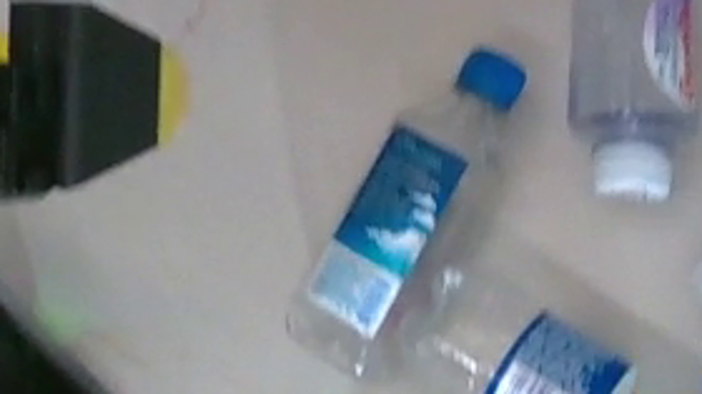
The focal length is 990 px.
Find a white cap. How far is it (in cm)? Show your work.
Pixel: (633, 169)
Opposite edges: (595, 171), (670, 171)
Size in pixels = 670 − 595 = 75 px
Physical size ≈ 3.1 cm
Depth = focal length × physical size / size in pixels = 990 × 3.1 / 75 = 40.9 cm
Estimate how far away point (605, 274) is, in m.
0.443
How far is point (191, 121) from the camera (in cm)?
57.6
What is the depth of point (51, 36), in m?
0.306
